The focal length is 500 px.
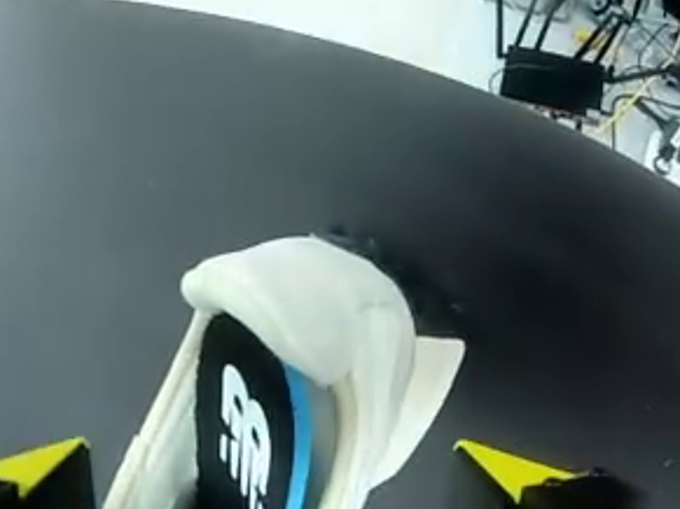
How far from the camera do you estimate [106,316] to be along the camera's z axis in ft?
0.927

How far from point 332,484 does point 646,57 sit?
99.9cm

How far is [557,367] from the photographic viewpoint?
0.652ft

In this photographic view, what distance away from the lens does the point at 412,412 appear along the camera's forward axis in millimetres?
204

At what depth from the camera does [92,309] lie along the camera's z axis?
0.946 feet

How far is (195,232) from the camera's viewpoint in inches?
10.67

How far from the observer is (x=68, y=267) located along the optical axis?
302 millimetres

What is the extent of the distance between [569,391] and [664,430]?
5.3 cm

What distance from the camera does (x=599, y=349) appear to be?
194mm

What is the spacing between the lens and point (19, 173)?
346mm

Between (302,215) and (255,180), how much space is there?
0.036 m

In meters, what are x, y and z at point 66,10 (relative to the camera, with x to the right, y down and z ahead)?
(-0.249, -0.239, 0.375)

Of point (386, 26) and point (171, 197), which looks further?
point (386, 26)

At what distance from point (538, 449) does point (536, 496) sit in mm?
142

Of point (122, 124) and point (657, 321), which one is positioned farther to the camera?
point (122, 124)

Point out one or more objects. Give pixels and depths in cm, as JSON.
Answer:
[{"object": "logo", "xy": [246, 428], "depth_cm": 14.7}]

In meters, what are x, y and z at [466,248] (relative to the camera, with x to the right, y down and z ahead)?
(0.058, -0.003, 0.222)
